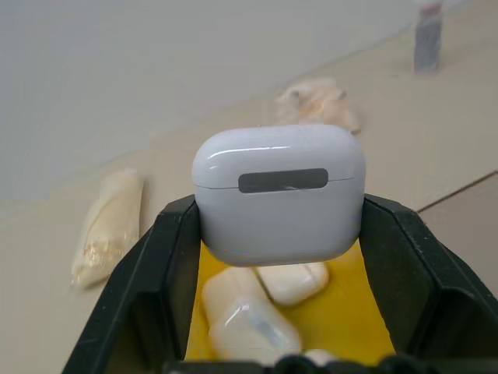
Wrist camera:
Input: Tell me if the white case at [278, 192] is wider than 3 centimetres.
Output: Yep.
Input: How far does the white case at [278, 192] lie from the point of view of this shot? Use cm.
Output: Around 8.4 centimetres.
